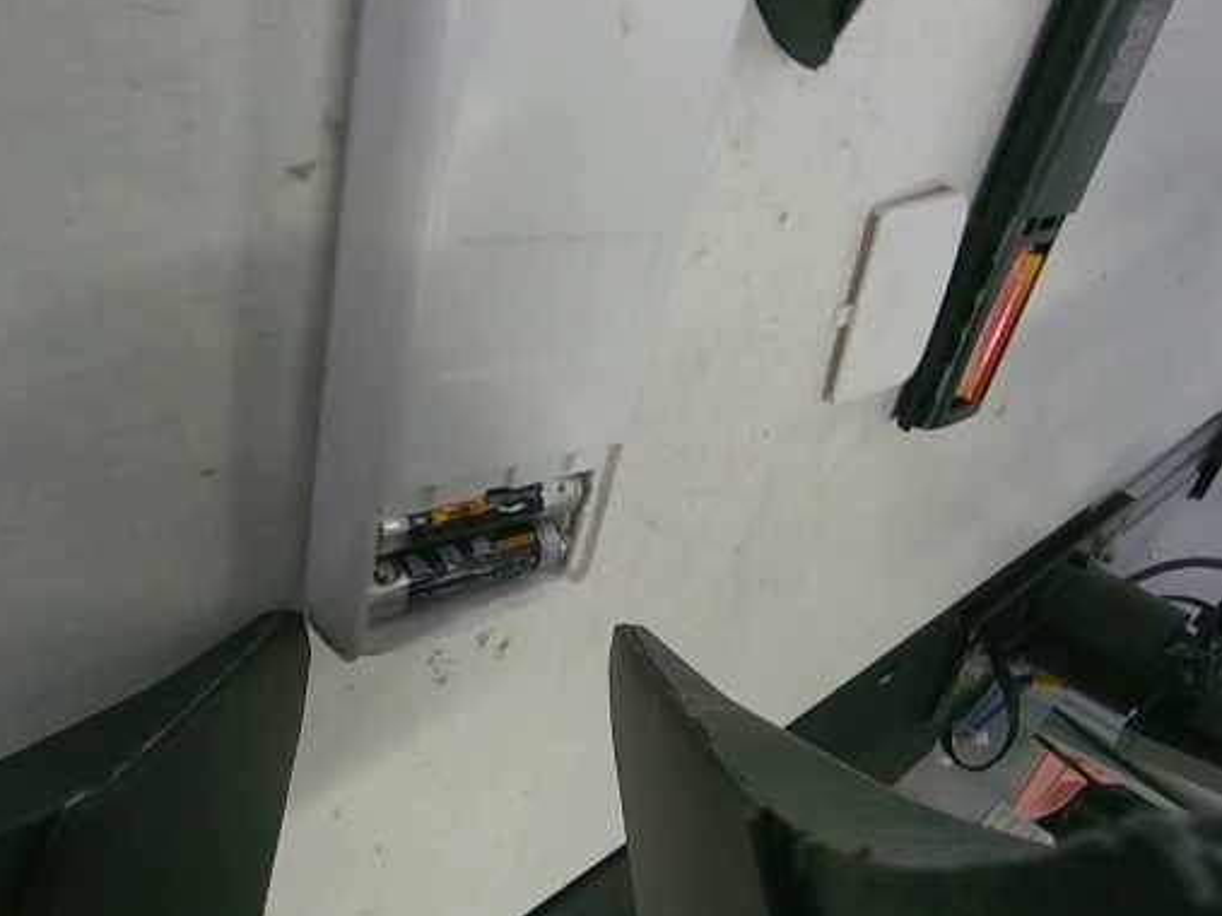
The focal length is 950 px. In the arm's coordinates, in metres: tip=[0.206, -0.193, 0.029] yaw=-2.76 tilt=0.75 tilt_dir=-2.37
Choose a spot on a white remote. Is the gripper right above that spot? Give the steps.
White remote: at (490, 259)
Spot straight below the gripper: (445, 634)
Offset right in the picture ≈ 0.007 m
Offset up in the picture ≈ 0.060 m
Picture right, in the arm's axes = (cos(yaw), sin(yaw)) = (cos(-2.76), sin(-2.76)) = (-0.928, -0.372)
Picture up, in the arm's axes = (-sin(yaw), cos(yaw)) = (0.372, -0.928)
Move = offset right × picture right + offset up × picture up = 0.007 × (-0.928, -0.372) + 0.060 × (0.372, -0.928) = (0.016, -0.058) m
Target = tip + move = (0.206, -0.193) + (0.016, -0.058) = (0.222, -0.251) m
Distance to move = √(0.016² + (-0.058)²) = 0.060 m
Lined up (within 0.02 m)? 0.060 ≥ 0.02, so no
